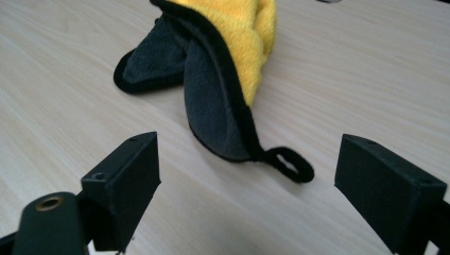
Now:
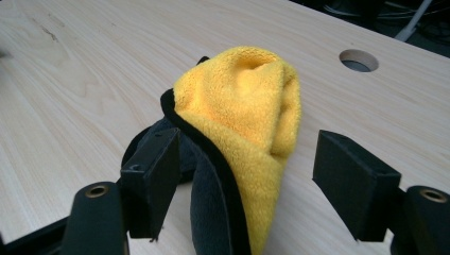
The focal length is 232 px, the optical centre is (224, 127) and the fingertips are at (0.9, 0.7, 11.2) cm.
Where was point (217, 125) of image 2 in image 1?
[204, 7]
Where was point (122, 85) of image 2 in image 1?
[104, 21]
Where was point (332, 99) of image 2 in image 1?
[303, 23]
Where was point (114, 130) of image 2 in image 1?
[101, 54]
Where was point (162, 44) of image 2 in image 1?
out of view
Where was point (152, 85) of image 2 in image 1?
[134, 20]
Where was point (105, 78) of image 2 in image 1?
[85, 15]
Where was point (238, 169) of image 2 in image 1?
[226, 39]
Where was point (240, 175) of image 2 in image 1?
[228, 45]
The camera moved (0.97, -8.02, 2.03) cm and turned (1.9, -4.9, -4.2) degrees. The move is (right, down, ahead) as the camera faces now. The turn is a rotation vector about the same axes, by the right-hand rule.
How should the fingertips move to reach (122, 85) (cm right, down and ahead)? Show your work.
Same point in image 1: (104, 21)
Lens distortion: small
Without the rotation = (104, 21) rotated by (-1.9, 4.9, 4.2) degrees = (137, 27)
Shift in y = 27 − 85 = -58 px
Pixels from centre = 27 − 127 = -100 px
Depth = (focal length × move down − pixels from centre × move ahead) / shift = (232 × (-8.02) − (-100) × 2.03) / (-58) = (-1860.64 − (-203)) / (-58) = -1657.64 / (-58) = 28.6 cm
Right of the camera = (x − centre x) × depth / focal length = (122 − 224) × 28.6 / 232 = -12.6 cm
Down from the camera = (y − centre y) × depth / focal length = (85 − 127) × 28.6 / 232 = -5.2 cm
Offset = (right, down, depth) − fingertips = (-12.6, -5.2, 28.6) − (0.9, 0.7, 11.2) = (-13.5, -5.9, 17.4) cm
Would the fingertips close on that exact spot? no
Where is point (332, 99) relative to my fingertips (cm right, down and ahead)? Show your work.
Same point in image 1: (303, 23)
Lens distortion: small
Without the rotation = (303, 23) rotated by (-1.9, 4.9, 4.2) degrees = (332, 36)
Shift in y = 36 − 99 = -63 px
Pixels from centre = 36 − 127 = -91 px
Depth = (focal length × move down − pixels from centre × move ahead) / shift = (232 × (-8.02) − (-91) × 2.03) / (-63) = (-1860.64 − (-184.73)) / (-63) = -1675.91 / (-63) = 26.6 cm
Right of the camera = (x − centre x) × depth / focal length = (332 − 224) × 26.6 / 232 = 12.4 cm
Down from the camera = (y − centre y) × depth / focal length = (99 − 127) × 26.6 / 232 = -3.2 cm
Offset = (right, down, depth) − fingertips = (12.4, -3.2, 26.6) − (0.9, 0.7, 11.2) = (11.5, -3.9, 15.4) cm
Would the fingertips close on that exact spot? no
